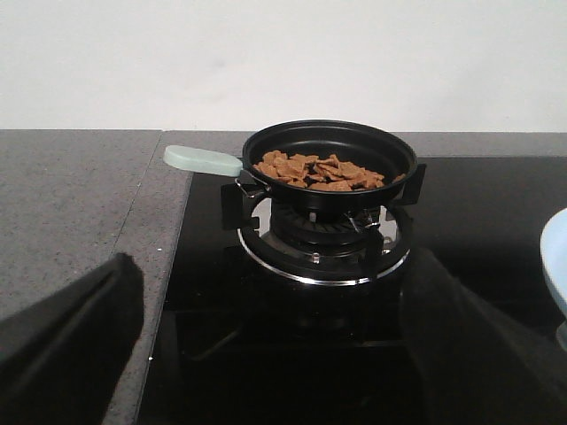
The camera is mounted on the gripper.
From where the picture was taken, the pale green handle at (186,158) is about 32.8 centimeters away.
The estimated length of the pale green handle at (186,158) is 6.3 centimeters.
